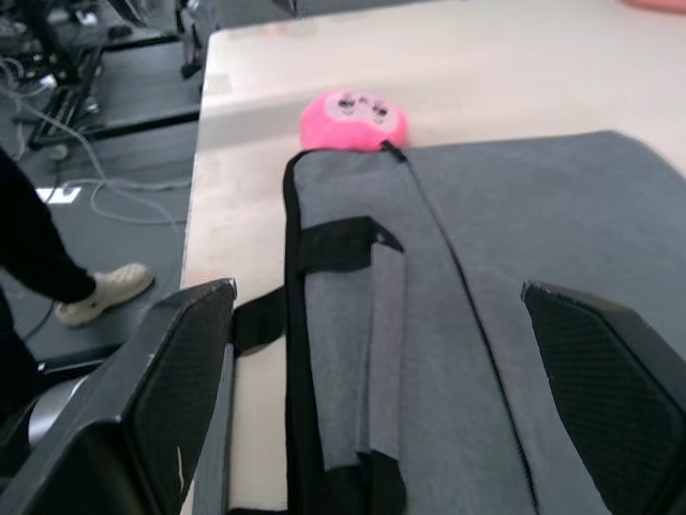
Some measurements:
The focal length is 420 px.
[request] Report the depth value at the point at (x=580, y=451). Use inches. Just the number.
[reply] 3.2
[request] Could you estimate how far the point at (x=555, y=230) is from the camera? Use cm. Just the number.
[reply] 26.2
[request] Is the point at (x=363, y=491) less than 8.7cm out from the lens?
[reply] No
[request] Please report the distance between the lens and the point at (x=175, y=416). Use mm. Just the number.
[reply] 68
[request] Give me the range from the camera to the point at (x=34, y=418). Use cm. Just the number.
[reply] 36.9
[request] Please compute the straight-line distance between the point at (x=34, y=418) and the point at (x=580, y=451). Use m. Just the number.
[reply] 0.440
